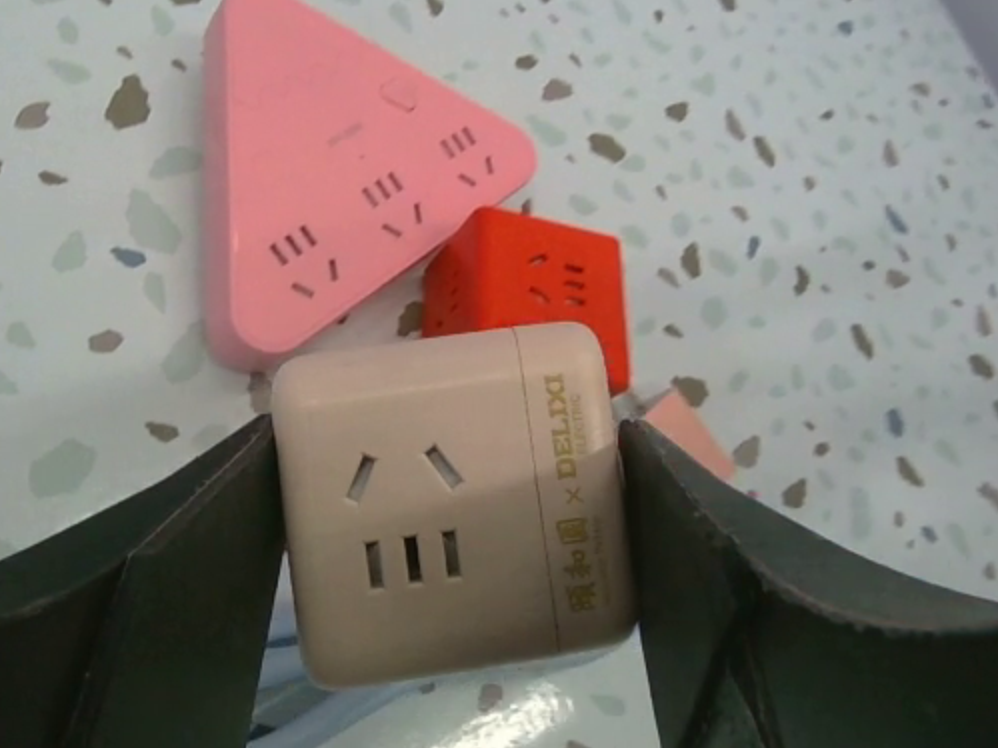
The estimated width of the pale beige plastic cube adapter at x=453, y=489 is 6cm.
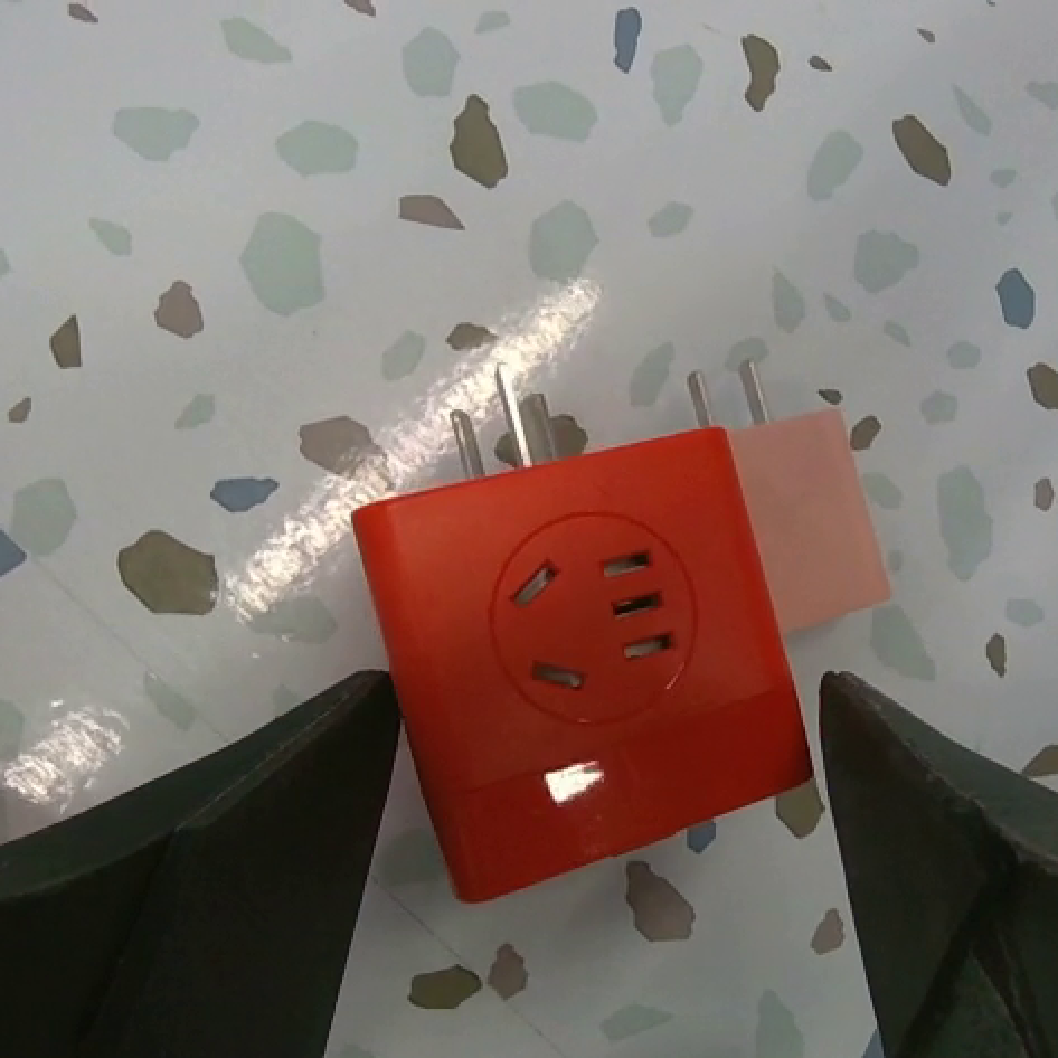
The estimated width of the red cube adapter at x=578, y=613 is 6cm.
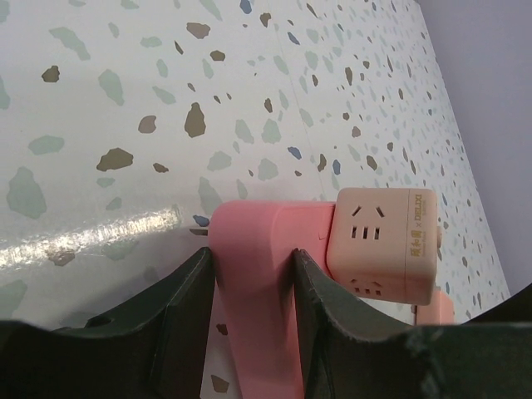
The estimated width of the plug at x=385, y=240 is 6cm.
